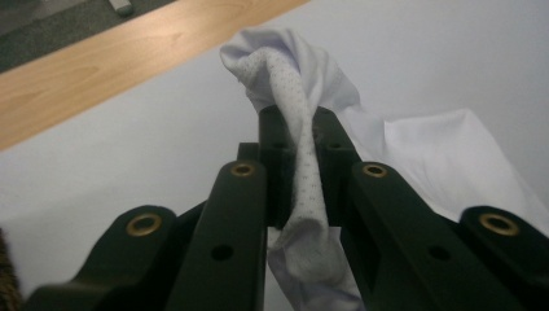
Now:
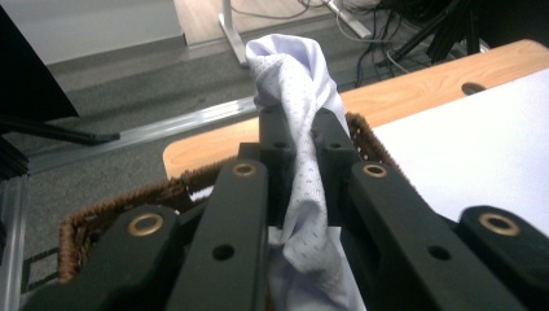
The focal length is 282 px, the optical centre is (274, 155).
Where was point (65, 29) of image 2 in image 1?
out of view
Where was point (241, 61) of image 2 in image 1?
[117, 7]
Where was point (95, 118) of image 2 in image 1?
out of view
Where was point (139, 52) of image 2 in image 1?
out of view
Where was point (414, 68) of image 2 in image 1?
out of view
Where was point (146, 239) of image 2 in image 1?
on the gripper
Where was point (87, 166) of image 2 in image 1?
out of view
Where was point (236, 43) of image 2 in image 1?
out of view
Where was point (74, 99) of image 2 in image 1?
out of view
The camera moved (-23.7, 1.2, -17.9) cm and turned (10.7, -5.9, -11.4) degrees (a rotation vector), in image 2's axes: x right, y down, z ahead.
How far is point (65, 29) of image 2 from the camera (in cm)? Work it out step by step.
Same point in image 1: out of view, so can't triangulate
Estimated depth ≈ 125.3 cm
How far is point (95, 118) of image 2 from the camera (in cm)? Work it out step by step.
Same point in image 1: out of view, so can't triangulate
Estimated depth ≈ 124.3 cm
